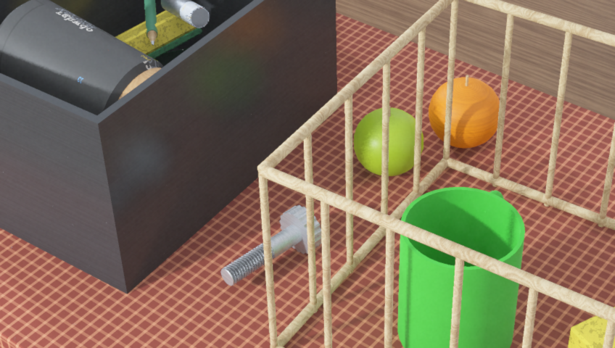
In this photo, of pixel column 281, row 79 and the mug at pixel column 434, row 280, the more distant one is pixel column 281, row 79.
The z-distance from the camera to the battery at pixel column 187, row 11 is 41 inches.
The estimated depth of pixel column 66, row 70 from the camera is 37 inches.
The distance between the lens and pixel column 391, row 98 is 46 inches.
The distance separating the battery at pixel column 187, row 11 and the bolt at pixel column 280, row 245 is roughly 9 inches.
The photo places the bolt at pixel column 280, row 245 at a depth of 38 inches.
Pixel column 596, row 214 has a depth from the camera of 40 inches.
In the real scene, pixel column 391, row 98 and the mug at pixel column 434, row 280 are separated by 14 inches, point to point.
